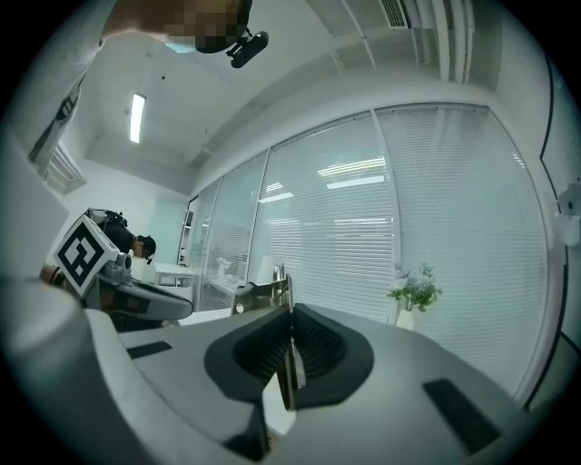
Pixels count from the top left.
Operator: The spot at 407,307 or the spot at 360,161: which one is nearer the camera?
a) the spot at 407,307 b) the spot at 360,161
Robot: a
Operator: Depth estimate for the spot at 223,198, please.
a) 1347 millimeters b) 945 millimeters c) 2740 millimeters d) 1921 millimeters
Robot: d
Operator: Give the 3D distance separating the spot at 347,142 and the spot at 196,143.
a) 3569 millimeters b) 7130 millimeters
Robot: a
Operator: Which is the more faraway one, the spot at 196,143 or the spot at 205,310?
a) the spot at 196,143 b) the spot at 205,310
Robot: a
